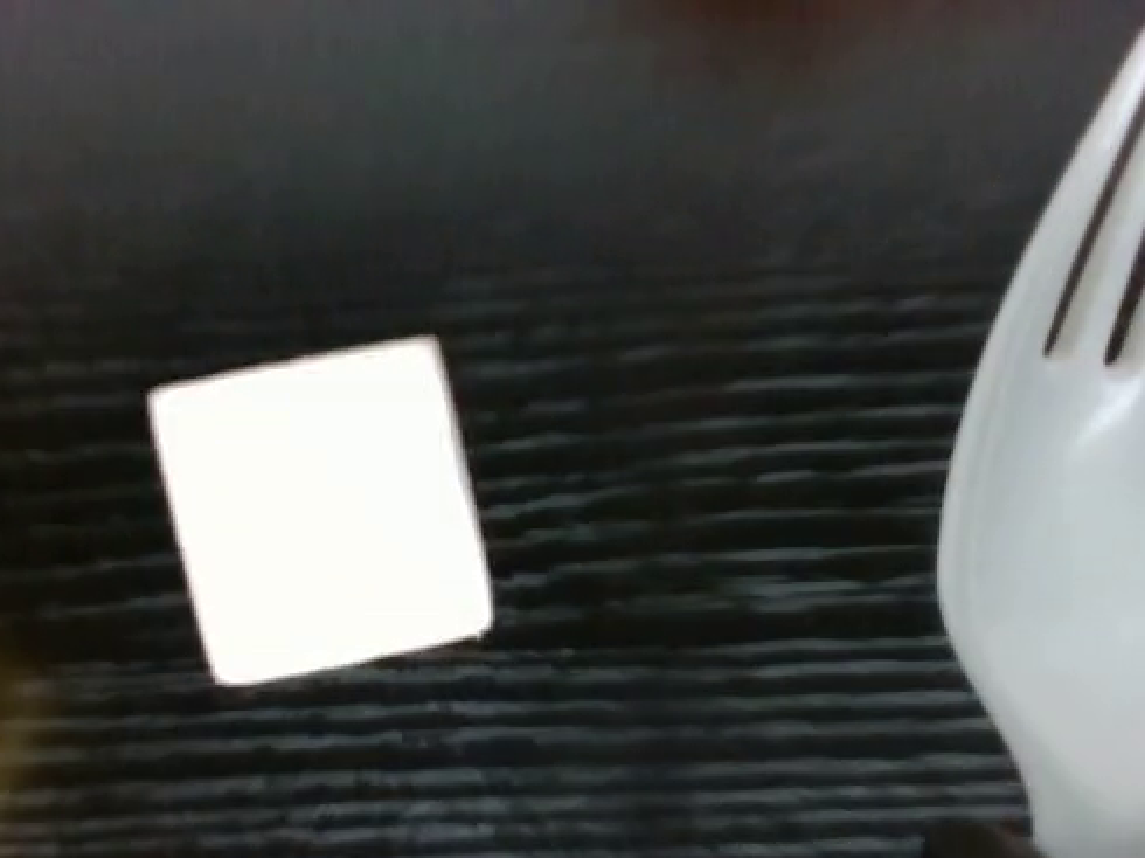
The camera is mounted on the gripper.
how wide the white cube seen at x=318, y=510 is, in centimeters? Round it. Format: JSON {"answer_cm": 4}
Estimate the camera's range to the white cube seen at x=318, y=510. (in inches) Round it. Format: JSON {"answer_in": 7}
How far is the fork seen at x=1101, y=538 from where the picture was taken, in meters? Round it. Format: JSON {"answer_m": 0.12}
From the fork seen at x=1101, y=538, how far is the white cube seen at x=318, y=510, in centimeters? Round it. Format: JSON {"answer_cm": 9}
